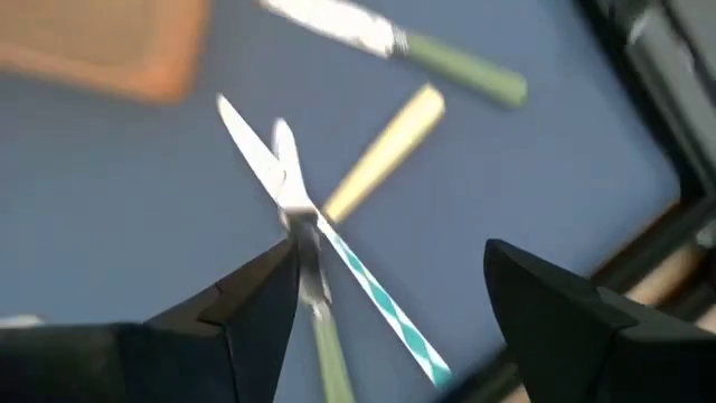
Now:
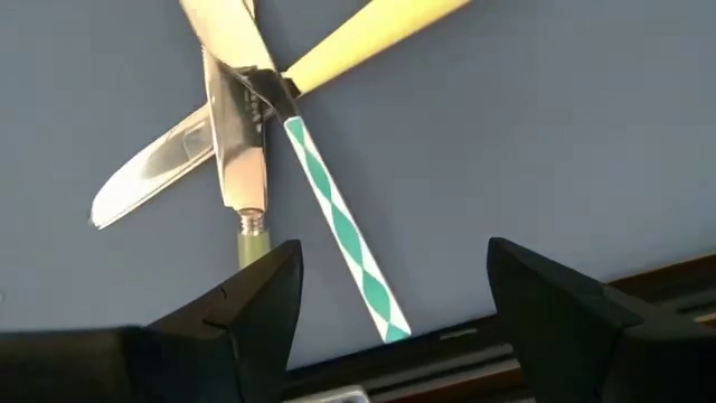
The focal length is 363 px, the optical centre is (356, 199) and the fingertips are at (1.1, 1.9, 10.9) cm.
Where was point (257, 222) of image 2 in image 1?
[324, 307]
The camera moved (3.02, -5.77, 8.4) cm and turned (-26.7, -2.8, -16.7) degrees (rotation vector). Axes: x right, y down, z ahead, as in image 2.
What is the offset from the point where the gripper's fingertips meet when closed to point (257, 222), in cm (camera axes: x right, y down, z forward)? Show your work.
Match in image 1: (324, 307)
Lens distortion: small
Corrected for the turn = (324, 307) rotated by (26.7, 2.8, 16.7) degrees = (338, 126)
Disparity in y = 126 - 222 = -96 px
Pixels from centre = 126 - 199 = -73 px
Depth = (focal length * move down - pixels from centre * move ahead) / disparity = (363 * (-5.77) - (-73) * 8.4) / (-96) = (-2094.51 - (-613.2)) / (-96) = -1481.31 / (-96) = 15.4 cm
Right of the camera = (x - centre x) * depth / focal length = (257 - 356) * 15.4 / 363 = -4.2 cm
Down from the camera = (y - centre y) * depth / focal length = (222 - 199) * 15.4 / 363 = 1.0 cm
From the fingertips = (right, down, depth) - fingertips = (-4.2, 1.0, 15.4) - (1.1, 1.9, 10.9) = (-5.3, -0.9, 4.5) cm
Between the fingers? no
